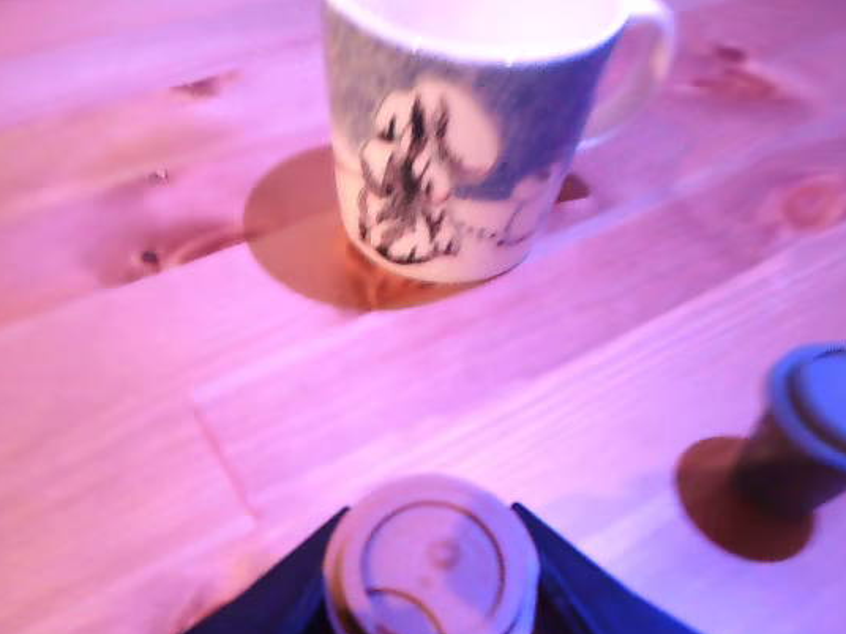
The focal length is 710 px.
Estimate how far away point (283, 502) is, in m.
0.183
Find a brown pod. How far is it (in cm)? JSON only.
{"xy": [431, 581], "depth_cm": 9.6}
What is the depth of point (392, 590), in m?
0.095
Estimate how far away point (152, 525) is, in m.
0.177
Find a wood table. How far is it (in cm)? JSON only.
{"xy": [65, 429], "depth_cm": 19.1}
